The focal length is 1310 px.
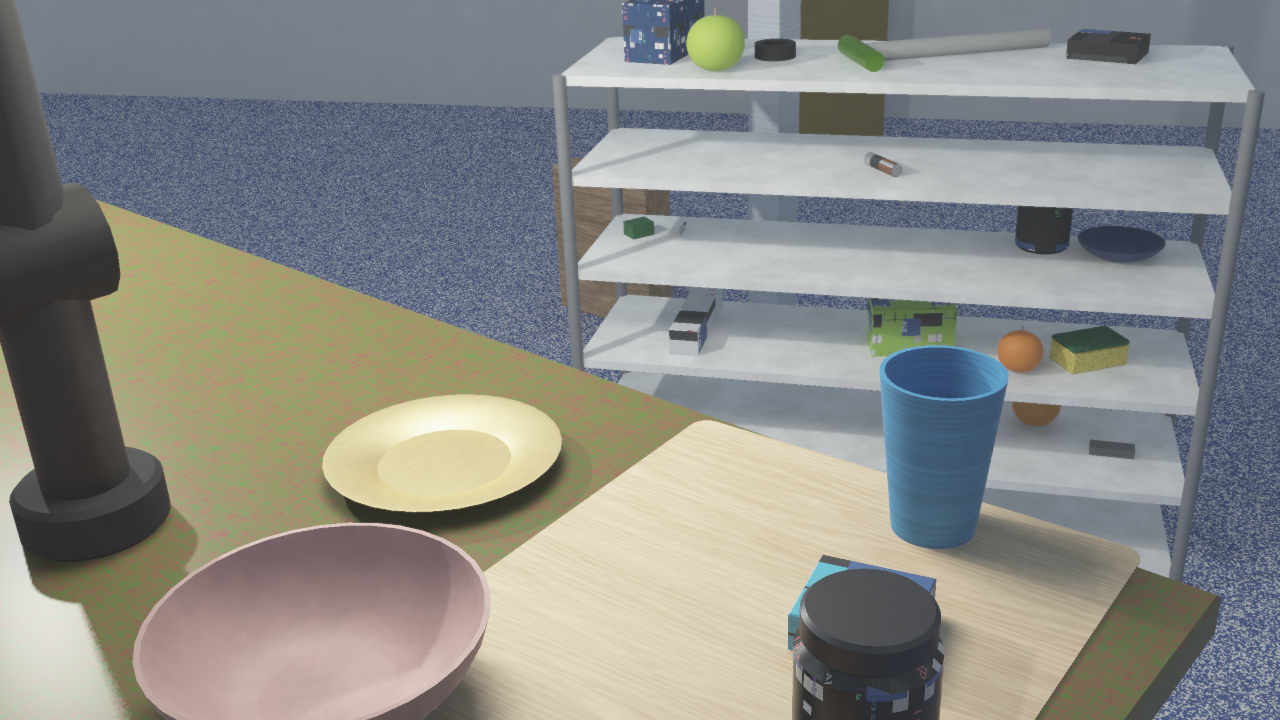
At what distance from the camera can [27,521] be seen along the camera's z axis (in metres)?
0.798

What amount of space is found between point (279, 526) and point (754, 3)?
61.53 inches

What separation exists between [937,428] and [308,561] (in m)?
0.363

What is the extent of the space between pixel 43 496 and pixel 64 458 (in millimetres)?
37

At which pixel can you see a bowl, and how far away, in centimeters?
[317, 628], 72.3 centimeters

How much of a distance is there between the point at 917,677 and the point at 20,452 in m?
0.705

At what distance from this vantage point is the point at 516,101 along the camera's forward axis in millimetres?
4406

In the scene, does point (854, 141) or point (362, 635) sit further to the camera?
point (854, 141)

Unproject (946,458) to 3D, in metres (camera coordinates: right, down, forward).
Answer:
(0.176, 0.056, 0.748)

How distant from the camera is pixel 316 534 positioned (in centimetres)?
73.5

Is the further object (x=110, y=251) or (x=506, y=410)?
(x=506, y=410)

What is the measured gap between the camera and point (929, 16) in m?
3.952

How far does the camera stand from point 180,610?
0.686 m

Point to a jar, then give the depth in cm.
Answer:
(867, 649), 49.8 cm

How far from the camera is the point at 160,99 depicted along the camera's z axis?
4704 mm

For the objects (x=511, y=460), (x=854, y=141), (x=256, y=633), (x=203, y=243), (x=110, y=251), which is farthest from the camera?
(x=854, y=141)

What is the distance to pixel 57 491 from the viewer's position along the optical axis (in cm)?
80.6

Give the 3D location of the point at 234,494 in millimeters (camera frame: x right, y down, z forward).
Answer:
(-272, 90, 875)

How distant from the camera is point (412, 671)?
69.0 centimetres
